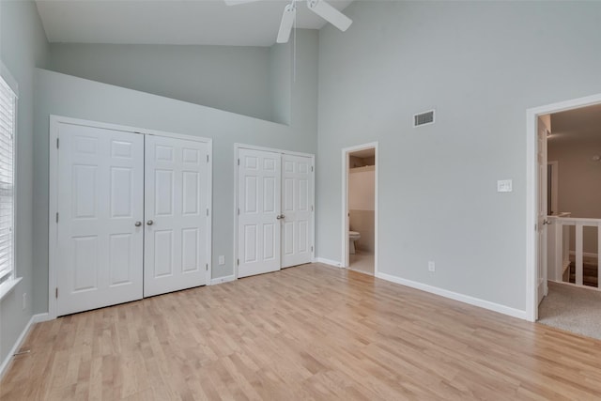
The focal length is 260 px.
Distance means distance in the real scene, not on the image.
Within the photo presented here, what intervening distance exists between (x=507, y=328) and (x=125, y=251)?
13.5ft

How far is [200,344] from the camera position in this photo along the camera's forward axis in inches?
87.6

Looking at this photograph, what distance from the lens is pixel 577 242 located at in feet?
12.4

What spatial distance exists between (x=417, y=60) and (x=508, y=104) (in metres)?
1.34

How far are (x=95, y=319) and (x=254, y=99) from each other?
4.13 metres

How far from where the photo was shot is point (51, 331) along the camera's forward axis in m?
2.43

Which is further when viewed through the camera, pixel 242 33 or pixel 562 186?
pixel 562 186

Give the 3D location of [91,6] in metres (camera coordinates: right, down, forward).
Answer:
(-2.31, -2.15, 2.90)

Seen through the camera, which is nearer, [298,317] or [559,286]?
[298,317]

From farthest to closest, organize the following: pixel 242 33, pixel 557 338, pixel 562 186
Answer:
1. pixel 562 186
2. pixel 242 33
3. pixel 557 338

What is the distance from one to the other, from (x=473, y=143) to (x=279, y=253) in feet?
10.5

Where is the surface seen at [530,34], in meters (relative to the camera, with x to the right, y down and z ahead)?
(2.31, -1.67, 2.63)

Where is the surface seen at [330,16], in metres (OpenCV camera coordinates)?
(0.28, -1.76, 2.51)

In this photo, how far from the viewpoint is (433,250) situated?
344 cm

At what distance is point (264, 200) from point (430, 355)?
304cm

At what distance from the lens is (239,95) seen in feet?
15.9

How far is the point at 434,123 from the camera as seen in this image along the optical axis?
343 centimetres

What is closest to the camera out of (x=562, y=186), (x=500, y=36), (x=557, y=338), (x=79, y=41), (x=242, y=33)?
(x=557, y=338)

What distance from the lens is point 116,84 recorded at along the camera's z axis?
374cm

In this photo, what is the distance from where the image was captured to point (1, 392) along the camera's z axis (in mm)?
1672

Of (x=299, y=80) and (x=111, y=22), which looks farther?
(x=299, y=80)

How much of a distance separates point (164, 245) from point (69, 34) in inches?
113

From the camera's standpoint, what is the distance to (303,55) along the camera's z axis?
490 centimetres
